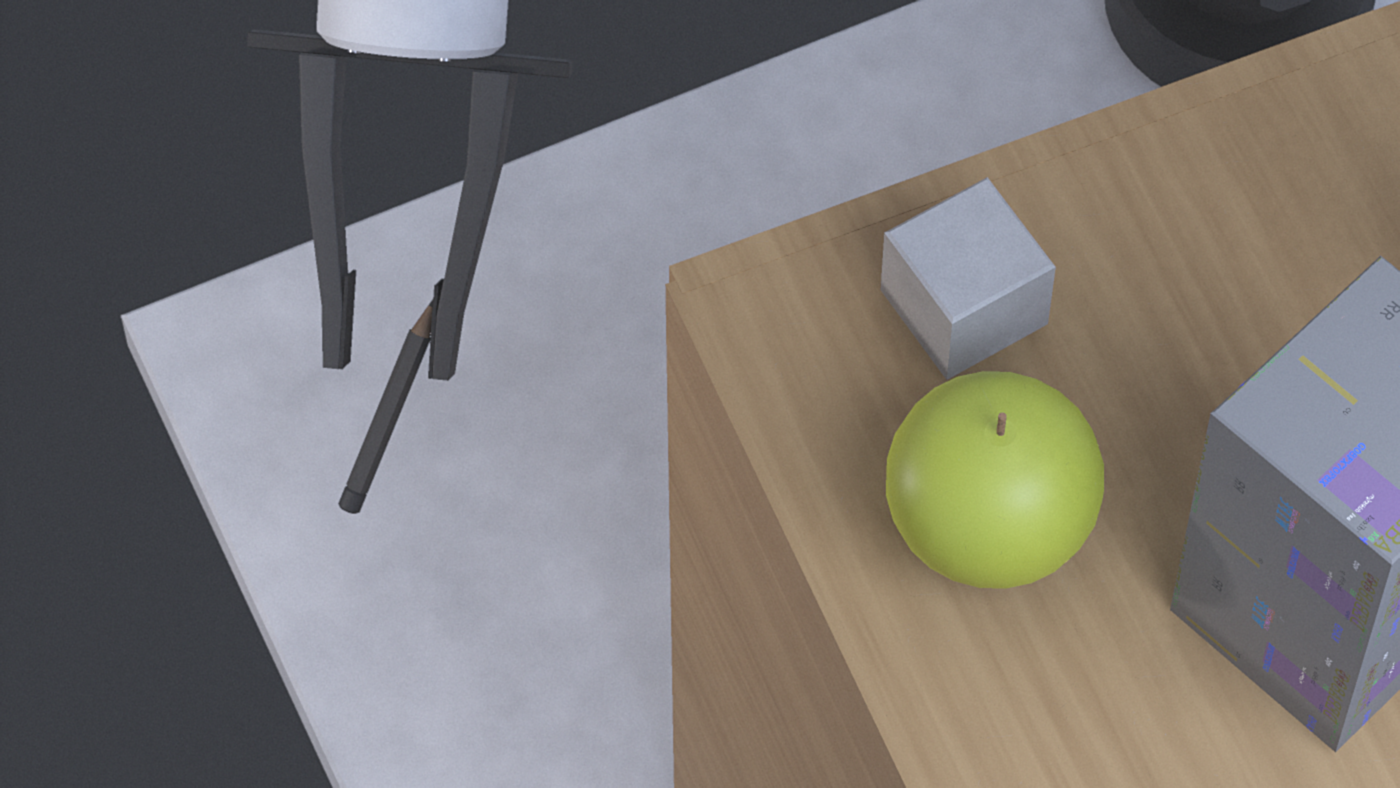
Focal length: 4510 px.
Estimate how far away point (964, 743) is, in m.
1.35
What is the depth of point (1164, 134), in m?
1.45
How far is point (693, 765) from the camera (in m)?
1.71
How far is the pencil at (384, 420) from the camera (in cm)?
174.4
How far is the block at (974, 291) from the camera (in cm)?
145.6
